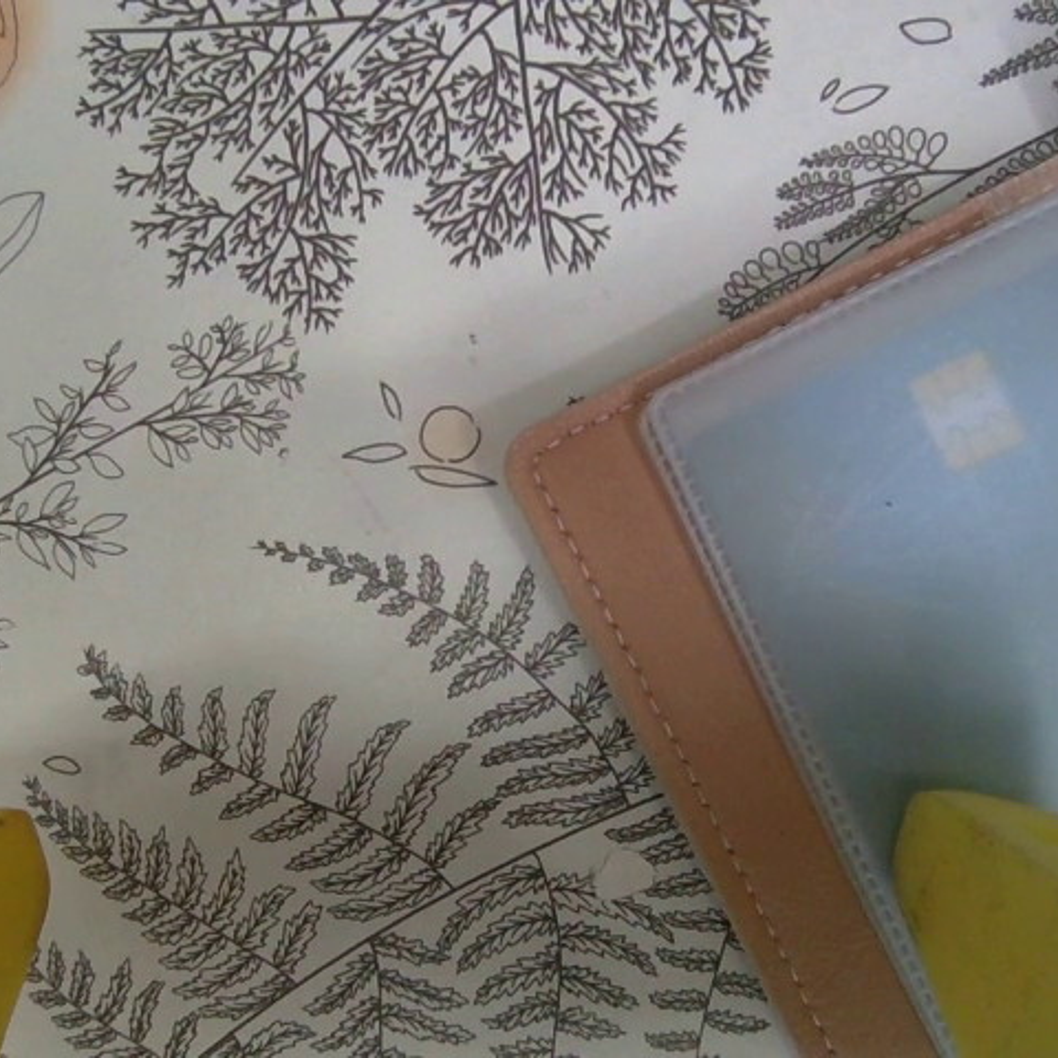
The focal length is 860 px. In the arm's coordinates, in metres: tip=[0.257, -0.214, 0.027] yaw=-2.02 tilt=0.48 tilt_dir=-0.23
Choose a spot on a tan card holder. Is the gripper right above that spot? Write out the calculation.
Tan card holder: at (618, 541)
Going straight down, the gripper lands at: (480, 807)
Gap right in the picture ≈ 0.017 m
Gap up in the picture ≈ 0.033 m
Picture right, in the arm's axes = (cos(yaw), sin(yaw)) = (cos(-2.02), sin(-2.02)) = (-0.434, -0.901)
Picture up, in the arm's axes = (-sin(yaw), cos(yaw)) = (0.901, -0.434)
Move = gap right × picture right + gap up × picture up = 0.017 × (-0.434, -0.901) + 0.033 × (0.901, -0.434) = (0.022, -0.030) m
New position = tip + move = (0.257, -0.214) + (0.022, -0.030) = (0.279, -0.244) m
Distance to move = √(0.022² + (-0.030)²) = 0.037 m
Lined up (within 0.02 m)? 0.037 ≥ 0.02, so no
